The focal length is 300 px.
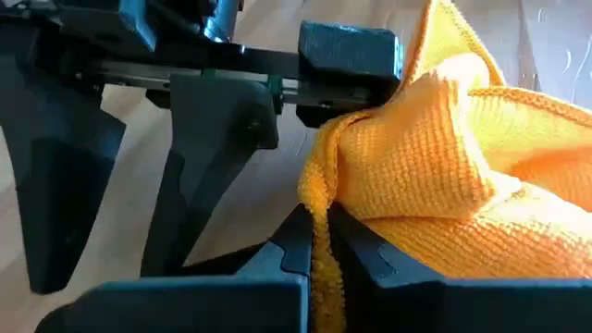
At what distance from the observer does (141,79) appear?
119 millimetres

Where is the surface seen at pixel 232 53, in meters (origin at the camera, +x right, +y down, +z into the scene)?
(-0.023, -0.041, 0.109)

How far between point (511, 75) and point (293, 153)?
0.415ft

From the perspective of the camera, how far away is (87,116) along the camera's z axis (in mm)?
118

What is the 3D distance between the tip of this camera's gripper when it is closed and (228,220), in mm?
44

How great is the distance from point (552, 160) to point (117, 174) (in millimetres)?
206

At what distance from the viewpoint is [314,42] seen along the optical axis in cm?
10.1

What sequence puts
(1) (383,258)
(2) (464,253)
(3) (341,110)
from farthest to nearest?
(3) (341,110) > (2) (464,253) > (1) (383,258)

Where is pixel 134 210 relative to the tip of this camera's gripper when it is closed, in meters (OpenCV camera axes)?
(-0.083, 0.001, 0.024)

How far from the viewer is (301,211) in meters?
0.096

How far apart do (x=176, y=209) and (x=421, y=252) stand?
0.276 ft

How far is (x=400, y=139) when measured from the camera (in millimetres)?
105

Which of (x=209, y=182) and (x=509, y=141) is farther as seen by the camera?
(x=509, y=141)

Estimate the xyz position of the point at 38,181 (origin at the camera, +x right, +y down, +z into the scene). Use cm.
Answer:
(-8.9, 0.5, 10.2)

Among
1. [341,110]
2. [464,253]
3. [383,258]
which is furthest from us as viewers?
[341,110]

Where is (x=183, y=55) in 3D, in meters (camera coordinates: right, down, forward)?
(-0.042, -0.042, 0.112)

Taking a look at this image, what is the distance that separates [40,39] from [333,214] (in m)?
0.117

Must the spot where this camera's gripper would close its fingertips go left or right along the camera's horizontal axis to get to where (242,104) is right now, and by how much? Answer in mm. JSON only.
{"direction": "left", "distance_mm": 29}

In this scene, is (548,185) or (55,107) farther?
(548,185)

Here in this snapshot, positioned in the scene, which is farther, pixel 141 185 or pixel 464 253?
pixel 141 185

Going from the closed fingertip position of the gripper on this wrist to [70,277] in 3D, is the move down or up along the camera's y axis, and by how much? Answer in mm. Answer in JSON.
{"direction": "down", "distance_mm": 23}

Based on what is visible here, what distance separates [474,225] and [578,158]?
0.251ft

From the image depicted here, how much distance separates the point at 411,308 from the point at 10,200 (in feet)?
0.598

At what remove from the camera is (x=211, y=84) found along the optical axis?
10.4 cm

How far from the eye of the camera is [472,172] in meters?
0.095

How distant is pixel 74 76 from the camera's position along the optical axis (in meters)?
0.113

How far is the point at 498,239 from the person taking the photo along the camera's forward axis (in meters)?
0.096
